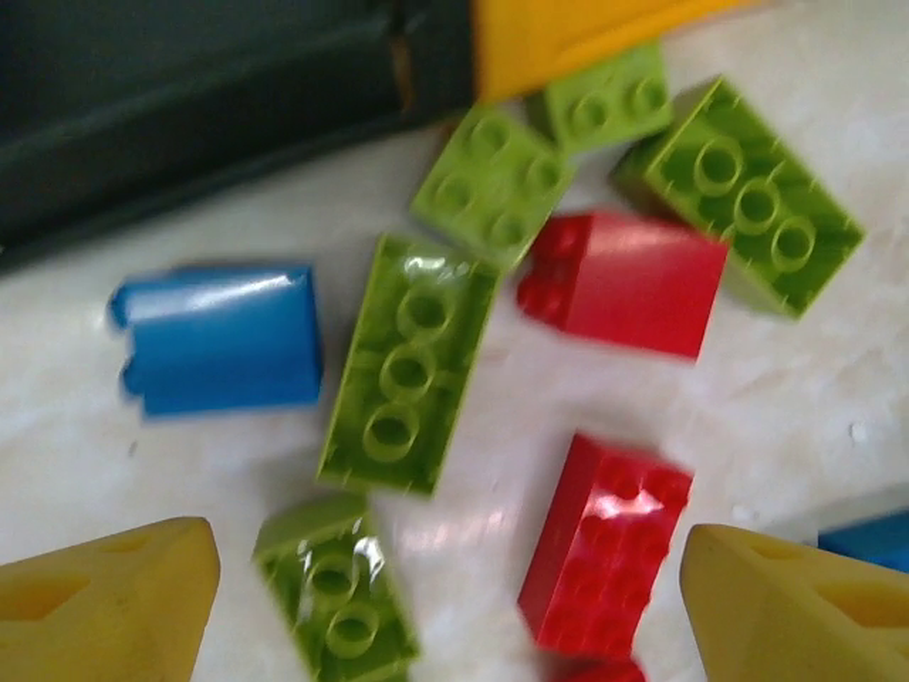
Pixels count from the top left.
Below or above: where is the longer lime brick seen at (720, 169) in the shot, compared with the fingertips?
In the shot, the longer lime brick seen at (720, 169) is above the fingertips.

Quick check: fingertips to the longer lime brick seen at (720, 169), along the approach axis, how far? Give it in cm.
Roughly 8.5 cm.

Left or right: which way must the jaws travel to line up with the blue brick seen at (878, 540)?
Right, no doubt.

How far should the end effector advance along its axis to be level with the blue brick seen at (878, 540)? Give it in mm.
About 74 mm along the axis.

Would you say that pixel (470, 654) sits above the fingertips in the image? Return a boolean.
False.

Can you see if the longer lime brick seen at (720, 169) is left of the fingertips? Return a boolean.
False

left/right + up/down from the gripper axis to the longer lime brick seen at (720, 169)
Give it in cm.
Move the gripper 7.2 cm to the right and 4.9 cm up.

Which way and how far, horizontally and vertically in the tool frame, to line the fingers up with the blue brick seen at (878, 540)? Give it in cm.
In the tool frame, pointing the fingers straight at the blue brick seen at (878, 540) calls for a shift of 14.8 cm to the right and 7.2 cm down.

